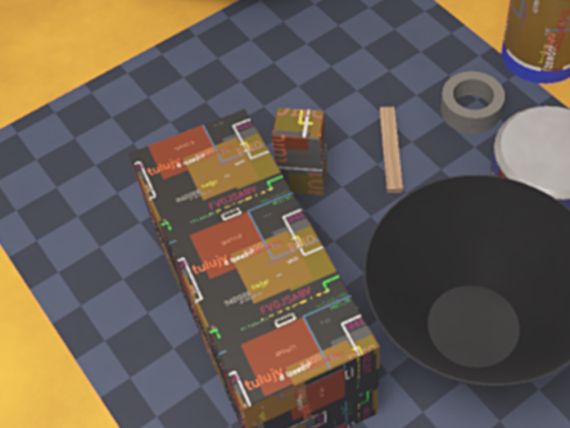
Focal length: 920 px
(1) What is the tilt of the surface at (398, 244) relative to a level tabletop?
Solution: ~61°
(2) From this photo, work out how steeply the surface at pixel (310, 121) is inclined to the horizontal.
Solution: ~0°
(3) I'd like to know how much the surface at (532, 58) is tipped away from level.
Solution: ~90°
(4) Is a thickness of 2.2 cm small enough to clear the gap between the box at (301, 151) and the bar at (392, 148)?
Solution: yes
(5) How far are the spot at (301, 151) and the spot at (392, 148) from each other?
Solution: ~9.1 cm
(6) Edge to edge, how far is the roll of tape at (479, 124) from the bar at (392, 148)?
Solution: ~3.7 cm
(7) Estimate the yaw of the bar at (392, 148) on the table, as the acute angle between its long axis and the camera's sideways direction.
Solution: ~89°
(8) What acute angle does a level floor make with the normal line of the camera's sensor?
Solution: ~56°
